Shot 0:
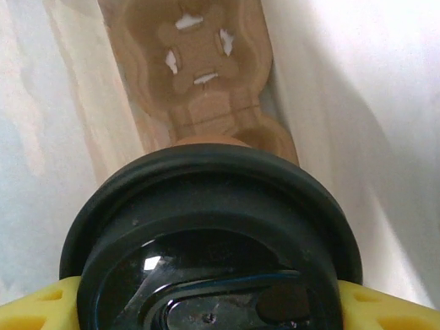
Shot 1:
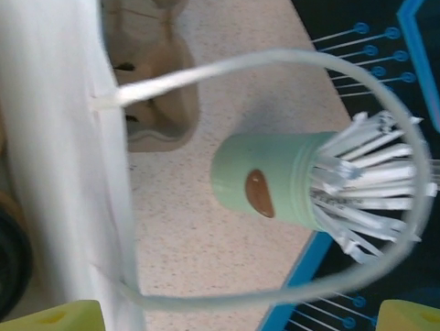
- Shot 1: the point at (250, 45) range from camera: 49.2 cm
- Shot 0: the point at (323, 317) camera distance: 8.0 cm
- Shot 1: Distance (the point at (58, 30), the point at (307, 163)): 26.0 cm
